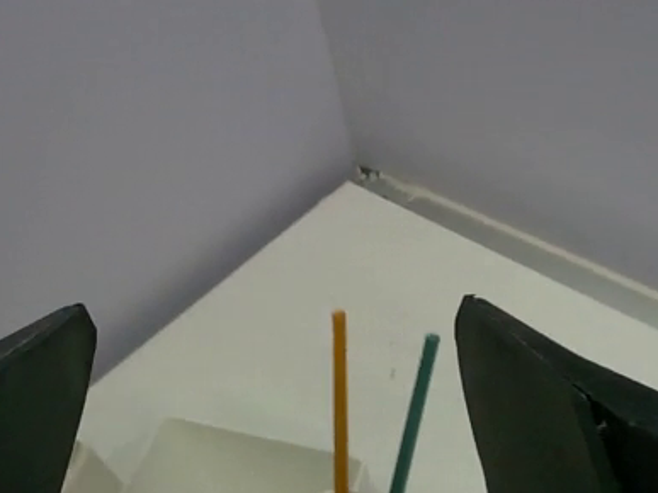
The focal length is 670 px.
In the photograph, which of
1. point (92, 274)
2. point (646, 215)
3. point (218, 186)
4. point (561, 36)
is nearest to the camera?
point (561, 36)

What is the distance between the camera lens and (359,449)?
1.428 ft

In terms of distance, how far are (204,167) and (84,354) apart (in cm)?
42.7

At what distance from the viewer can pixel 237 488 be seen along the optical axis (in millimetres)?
401

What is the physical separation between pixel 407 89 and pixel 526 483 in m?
0.470

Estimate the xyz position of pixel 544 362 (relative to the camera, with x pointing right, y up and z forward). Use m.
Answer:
(0.033, -0.018, 0.104)

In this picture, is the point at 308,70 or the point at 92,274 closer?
the point at 92,274

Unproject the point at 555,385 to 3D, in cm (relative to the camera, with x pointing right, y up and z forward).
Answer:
(3.2, -1.9, 9.6)

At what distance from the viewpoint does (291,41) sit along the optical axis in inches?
21.95

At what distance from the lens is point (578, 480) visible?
3.40 inches

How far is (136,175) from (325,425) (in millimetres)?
235

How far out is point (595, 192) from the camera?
465mm

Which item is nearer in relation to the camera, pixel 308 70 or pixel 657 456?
pixel 657 456

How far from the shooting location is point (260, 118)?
22.43 inches

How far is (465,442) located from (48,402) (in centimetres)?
34.6

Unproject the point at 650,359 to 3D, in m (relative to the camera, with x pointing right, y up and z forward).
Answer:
(0.204, -0.072, 0.437)

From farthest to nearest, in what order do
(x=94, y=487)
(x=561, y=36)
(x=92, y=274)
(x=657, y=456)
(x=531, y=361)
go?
(x=92, y=274) > (x=561, y=36) > (x=94, y=487) > (x=531, y=361) > (x=657, y=456)

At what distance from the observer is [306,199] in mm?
648

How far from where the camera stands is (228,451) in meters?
0.367

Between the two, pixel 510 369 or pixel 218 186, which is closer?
pixel 510 369

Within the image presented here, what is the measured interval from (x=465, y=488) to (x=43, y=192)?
342 millimetres

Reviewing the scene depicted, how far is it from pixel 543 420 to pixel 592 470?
17 millimetres

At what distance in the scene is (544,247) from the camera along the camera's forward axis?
0.532 meters
